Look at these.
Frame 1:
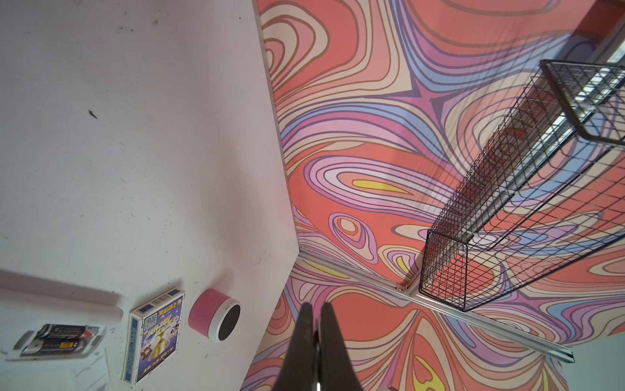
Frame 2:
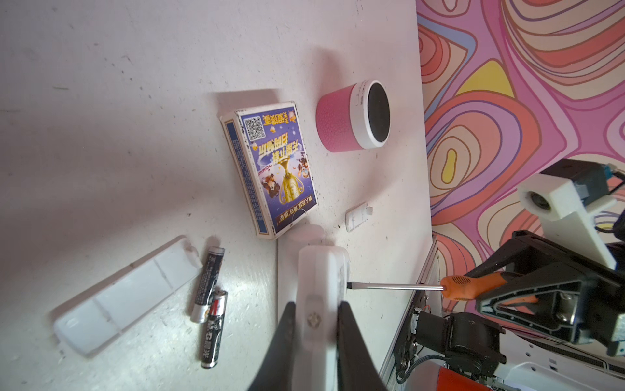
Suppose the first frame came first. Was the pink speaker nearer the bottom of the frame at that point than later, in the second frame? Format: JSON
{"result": "yes"}

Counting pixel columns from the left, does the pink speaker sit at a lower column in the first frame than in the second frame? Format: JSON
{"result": "yes"}

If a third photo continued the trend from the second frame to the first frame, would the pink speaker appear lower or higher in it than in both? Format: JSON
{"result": "lower"}

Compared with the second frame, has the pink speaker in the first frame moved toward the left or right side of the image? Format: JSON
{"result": "left"}

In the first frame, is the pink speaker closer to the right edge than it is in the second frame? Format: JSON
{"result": "no"}

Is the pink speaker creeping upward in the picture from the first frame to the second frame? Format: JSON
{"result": "yes"}

